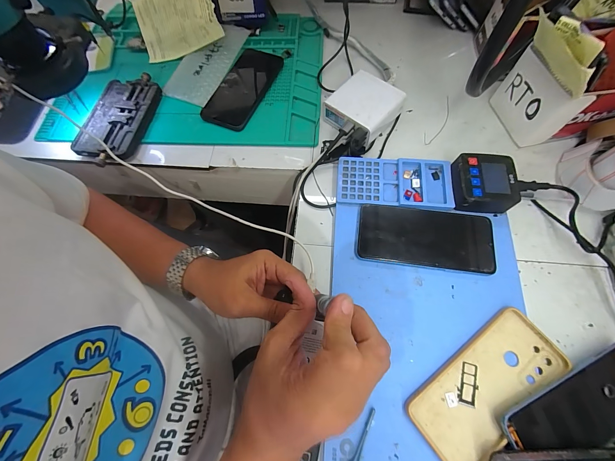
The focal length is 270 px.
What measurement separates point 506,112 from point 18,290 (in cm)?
57.8

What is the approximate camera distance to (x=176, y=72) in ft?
1.52

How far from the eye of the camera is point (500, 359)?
0.29 m

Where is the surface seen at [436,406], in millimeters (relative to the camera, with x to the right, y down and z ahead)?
(131, 180, 278)

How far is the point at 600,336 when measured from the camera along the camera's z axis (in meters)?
0.31

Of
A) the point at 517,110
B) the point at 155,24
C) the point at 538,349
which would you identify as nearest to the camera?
the point at 538,349

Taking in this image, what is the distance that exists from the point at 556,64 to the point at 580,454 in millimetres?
404

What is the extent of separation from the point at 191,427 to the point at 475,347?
317 mm

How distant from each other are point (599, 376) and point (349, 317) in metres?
0.31

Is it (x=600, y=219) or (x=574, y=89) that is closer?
(x=574, y=89)

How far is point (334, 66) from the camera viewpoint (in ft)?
1.55

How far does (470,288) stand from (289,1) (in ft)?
2.11

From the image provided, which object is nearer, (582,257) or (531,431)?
(531,431)

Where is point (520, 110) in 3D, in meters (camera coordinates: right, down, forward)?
(0.300, -0.170, 0.383)

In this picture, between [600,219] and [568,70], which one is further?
[600,219]

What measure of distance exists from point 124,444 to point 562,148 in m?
0.65

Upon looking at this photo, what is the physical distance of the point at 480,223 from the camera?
340mm

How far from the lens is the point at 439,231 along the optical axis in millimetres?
337

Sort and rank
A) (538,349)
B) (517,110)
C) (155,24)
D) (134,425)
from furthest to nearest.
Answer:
(155,24) → (517,110) → (538,349) → (134,425)

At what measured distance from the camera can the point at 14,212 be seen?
0.19 m

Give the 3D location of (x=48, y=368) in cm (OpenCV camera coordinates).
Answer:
(-17.4, 9.3, 18.3)

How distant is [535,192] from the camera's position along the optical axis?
357 millimetres

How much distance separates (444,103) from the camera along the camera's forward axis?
44.1cm
